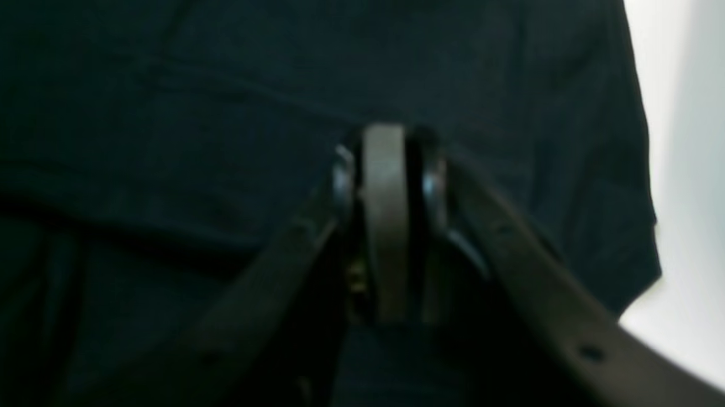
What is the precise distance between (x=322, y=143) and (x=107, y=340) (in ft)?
0.38

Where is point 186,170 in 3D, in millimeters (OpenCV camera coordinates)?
(-75, -14, 205)

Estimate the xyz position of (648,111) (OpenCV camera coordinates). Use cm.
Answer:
(15.8, -5.1, 23.8)

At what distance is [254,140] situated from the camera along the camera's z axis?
21.1 cm

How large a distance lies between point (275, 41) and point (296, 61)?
1.4 centimetres

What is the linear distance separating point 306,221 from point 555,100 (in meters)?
0.19

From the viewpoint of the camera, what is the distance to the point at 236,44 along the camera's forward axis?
0.22 m

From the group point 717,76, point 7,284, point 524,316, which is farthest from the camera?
point 717,76

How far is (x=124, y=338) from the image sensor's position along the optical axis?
0.19 meters

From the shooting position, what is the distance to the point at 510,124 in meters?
0.23

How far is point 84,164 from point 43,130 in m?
0.02

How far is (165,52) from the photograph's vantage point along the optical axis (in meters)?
0.22

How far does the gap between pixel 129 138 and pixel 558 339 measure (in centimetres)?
19.8

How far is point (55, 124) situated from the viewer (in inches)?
8.04

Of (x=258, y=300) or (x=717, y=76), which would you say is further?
(x=717, y=76)

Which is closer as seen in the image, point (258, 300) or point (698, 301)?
point (258, 300)

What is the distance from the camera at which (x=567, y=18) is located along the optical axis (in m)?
0.24

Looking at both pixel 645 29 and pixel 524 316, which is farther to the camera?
pixel 645 29

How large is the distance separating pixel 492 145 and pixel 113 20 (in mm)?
184

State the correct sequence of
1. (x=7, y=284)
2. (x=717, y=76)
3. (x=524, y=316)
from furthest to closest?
1. (x=717, y=76)
2. (x=7, y=284)
3. (x=524, y=316)

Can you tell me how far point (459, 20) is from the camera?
23.7 cm

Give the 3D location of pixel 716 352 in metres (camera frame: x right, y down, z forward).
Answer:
(0.175, 0.074, 0.212)

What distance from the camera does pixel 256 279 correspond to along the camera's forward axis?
7.4 centimetres
